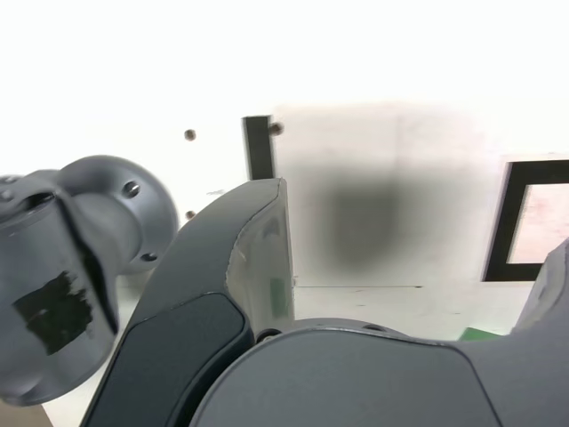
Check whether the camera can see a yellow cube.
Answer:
No.
How far is the surface at (44, 141) from me, looking through this camera? Roughly is fine. Answer in a sentence.
Answer:
It's 266 millimetres away.
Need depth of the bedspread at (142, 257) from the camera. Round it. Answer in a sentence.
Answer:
I can't tell, because I don't see any bedspread.
Please report the distance between the lens and the surface at (486, 329). Roughly is fine. Answer in a sentence.
Answer:
Its depth is about 318 millimetres.
